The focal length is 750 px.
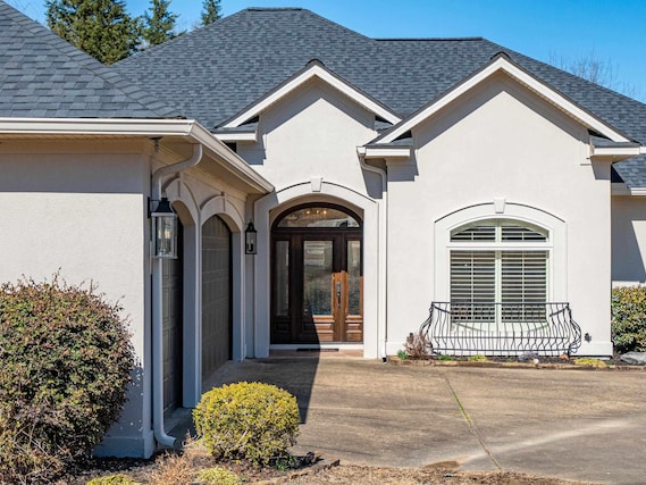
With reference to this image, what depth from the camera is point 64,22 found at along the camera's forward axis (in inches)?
1169

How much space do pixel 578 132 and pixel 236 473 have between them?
9.65m

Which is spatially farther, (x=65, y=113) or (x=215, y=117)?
(x=215, y=117)

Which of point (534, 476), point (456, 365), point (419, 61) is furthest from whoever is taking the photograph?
point (419, 61)

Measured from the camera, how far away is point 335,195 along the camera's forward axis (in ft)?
45.8

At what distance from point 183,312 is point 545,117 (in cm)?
776

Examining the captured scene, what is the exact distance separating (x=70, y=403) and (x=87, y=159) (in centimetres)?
237

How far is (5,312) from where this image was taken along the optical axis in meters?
5.97

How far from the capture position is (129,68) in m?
16.9

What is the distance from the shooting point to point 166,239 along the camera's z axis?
7.05 m

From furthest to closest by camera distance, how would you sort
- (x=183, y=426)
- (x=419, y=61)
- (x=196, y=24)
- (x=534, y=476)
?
1. (x=196, y=24)
2. (x=419, y=61)
3. (x=183, y=426)
4. (x=534, y=476)

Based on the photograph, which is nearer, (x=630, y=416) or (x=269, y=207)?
(x=630, y=416)

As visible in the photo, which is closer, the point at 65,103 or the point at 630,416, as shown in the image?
the point at 65,103

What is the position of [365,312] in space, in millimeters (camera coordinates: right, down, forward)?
(781, 1310, 13895)

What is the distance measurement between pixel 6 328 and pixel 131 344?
50.6 inches

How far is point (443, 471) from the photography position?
263 inches

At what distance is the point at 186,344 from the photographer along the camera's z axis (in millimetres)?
9007

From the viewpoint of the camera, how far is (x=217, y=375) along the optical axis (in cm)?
1159

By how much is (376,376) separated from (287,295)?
365 cm

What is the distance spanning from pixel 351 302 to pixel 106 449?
857 centimetres

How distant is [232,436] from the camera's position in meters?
6.37

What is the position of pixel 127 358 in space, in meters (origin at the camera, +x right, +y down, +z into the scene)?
(-1.68, 1.00, 6.41)

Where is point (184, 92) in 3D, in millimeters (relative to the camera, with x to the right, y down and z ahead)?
(-2926, -3165, 15750)
